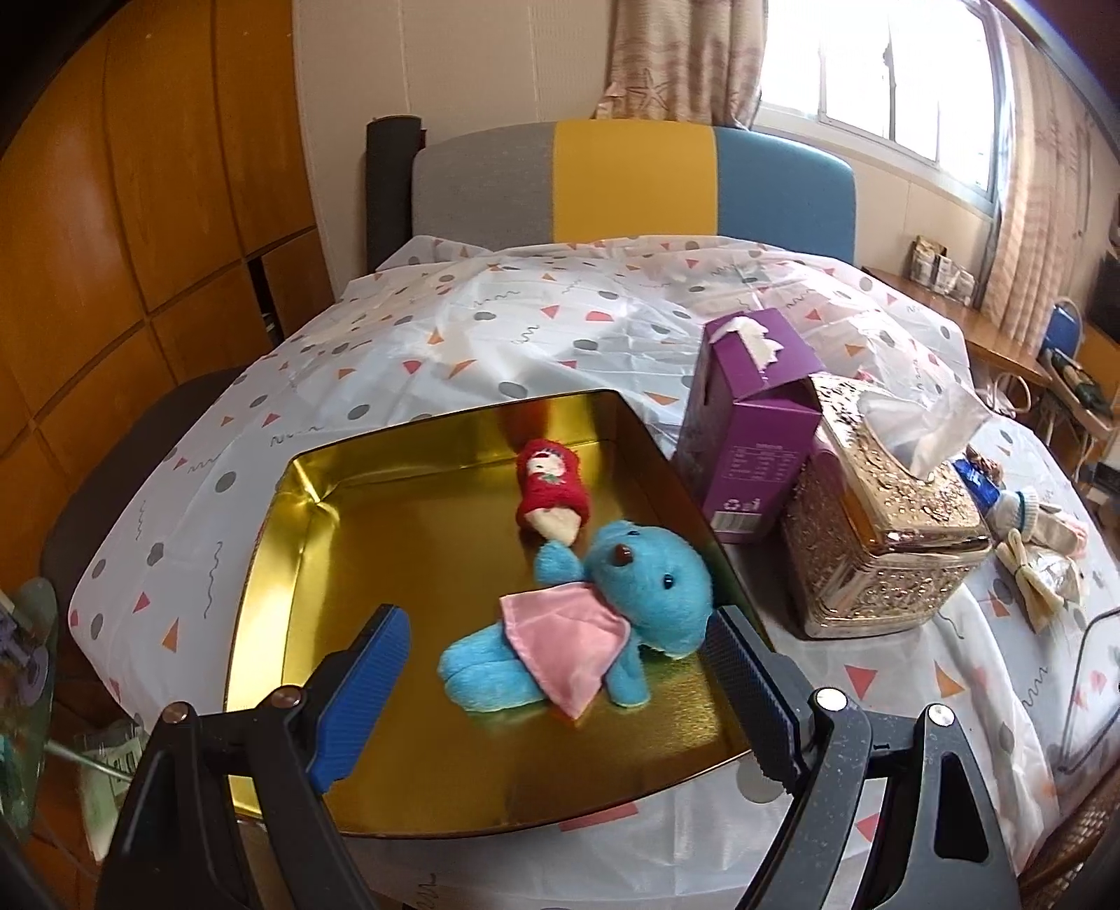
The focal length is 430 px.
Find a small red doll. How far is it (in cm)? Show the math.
Location: (552, 491)
Edges: (522, 492), (586, 492)
Apparent size = 586 - 522 = 64 px
Real size ~ 4.1 cm
Distance = focal length * real size / apparent size = 430 * 4.1 / 64 = 27.5 cm
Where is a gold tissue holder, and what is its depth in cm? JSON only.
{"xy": [888, 533], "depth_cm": 16.8}
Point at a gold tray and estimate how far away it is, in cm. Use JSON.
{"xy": [295, 560], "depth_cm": 28.5}
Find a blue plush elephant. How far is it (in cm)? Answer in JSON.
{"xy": [617, 617], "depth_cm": 20.8}
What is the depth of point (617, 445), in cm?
35.9
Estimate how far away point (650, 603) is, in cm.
19.8
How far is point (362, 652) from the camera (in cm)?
8.5
